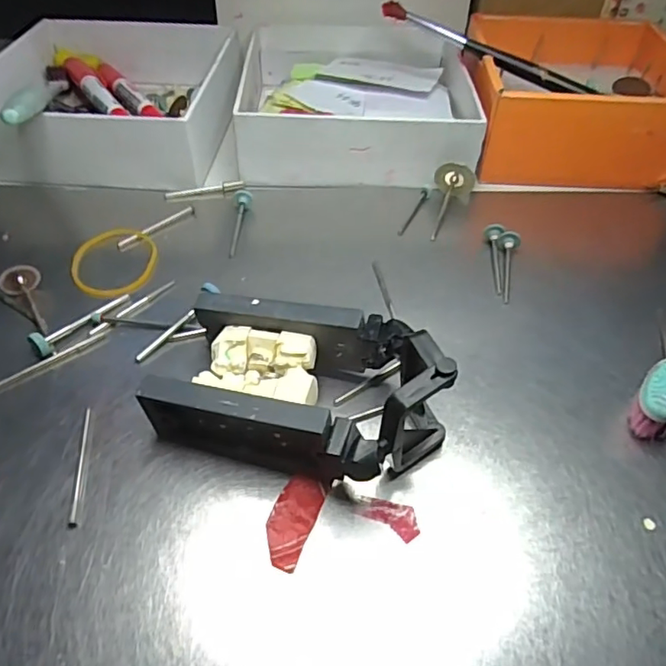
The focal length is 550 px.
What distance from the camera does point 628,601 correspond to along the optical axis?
161mm

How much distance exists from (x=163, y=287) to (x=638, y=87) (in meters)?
0.309

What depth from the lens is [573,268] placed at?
0.877 feet

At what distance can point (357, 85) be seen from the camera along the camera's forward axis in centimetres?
34.5

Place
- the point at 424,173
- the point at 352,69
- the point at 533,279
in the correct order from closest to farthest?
the point at 533,279, the point at 424,173, the point at 352,69

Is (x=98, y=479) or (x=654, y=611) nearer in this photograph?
(x=654, y=611)

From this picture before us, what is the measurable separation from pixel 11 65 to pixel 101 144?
109 mm

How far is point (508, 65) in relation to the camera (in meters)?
0.314

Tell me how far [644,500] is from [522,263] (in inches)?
4.87

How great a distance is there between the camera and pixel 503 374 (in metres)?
0.219

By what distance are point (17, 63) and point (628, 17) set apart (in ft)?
1.290

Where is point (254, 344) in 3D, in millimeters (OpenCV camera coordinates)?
(-28, 4, 200)

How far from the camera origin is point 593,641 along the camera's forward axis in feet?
0.501

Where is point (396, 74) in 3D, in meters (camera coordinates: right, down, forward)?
(0.040, -0.166, 0.356)

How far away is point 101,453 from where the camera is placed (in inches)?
7.50

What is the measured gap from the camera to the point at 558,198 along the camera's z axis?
0.318 metres

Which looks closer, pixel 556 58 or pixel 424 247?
pixel 424 247

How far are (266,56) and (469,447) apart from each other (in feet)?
1.032

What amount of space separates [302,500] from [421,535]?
0.129ft

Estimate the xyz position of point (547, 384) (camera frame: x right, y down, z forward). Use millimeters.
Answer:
(83, 20, 215)

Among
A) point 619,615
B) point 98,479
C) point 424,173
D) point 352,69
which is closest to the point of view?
point 619,615

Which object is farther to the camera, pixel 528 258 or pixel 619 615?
pixel 528 258

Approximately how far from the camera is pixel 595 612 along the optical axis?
158 mm
